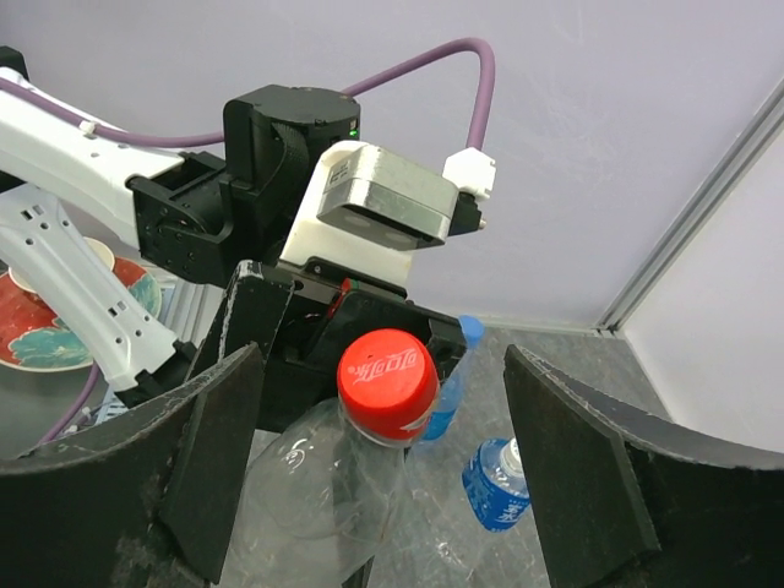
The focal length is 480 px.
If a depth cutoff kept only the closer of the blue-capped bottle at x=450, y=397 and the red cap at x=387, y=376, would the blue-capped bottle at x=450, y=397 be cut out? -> Yes.
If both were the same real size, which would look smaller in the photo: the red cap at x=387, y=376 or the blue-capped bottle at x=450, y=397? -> The blue-capped bottle.
